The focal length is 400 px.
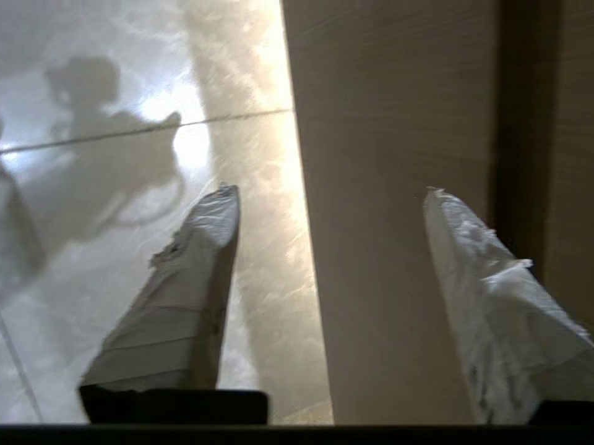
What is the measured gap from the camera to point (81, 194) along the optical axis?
1.637 feet

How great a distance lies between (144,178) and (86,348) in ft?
0.826

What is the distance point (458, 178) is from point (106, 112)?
445 mm

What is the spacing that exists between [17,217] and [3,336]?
164 mm

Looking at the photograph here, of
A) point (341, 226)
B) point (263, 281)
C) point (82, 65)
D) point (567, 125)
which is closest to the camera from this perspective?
point (567, 125)

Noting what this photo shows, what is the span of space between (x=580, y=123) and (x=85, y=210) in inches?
20.53

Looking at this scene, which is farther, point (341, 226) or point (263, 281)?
point (263, 281)

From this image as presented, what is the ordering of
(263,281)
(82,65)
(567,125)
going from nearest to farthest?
(567,125) → (82,65) → (263,281)

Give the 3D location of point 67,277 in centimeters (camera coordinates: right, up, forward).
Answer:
(-29.7, -7.2, 51.4)

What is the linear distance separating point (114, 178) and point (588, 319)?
19.95 inches

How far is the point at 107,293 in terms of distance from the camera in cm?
53.6

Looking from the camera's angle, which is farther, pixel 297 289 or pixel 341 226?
pixel 297 289

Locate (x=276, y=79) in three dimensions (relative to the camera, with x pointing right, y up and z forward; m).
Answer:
(-0.028, 0.197, 0.550)

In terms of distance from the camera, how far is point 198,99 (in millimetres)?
521

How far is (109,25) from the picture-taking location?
471 mm

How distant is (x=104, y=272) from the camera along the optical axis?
1.736ft

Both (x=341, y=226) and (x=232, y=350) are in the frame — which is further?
(x=232, y=350)

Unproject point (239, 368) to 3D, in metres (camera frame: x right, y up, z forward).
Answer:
(-0.092, -0.234, 0.638)

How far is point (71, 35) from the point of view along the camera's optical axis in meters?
0.460

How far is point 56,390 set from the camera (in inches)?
21.64

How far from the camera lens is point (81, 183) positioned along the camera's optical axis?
0.496m

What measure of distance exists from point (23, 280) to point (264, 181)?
0.334 m

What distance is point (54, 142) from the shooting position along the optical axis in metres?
0.478
